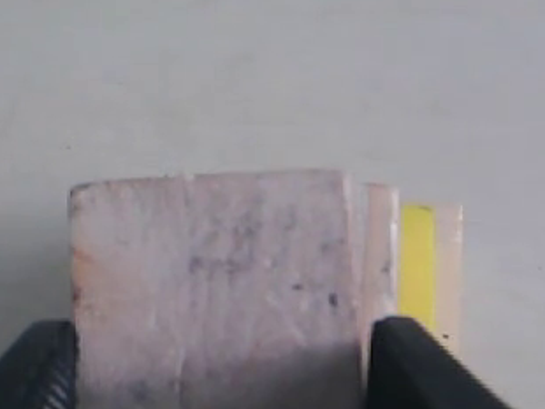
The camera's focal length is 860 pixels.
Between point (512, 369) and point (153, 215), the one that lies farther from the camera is point (512, 369).
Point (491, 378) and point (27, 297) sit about 7.6 inches from each other.
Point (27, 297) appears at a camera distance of 14.8 inches.
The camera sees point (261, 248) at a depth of 4.5 inches.
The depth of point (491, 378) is 13.5 inches.
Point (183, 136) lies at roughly 14.9 inches from the camera.
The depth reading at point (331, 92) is 14.7 inches.
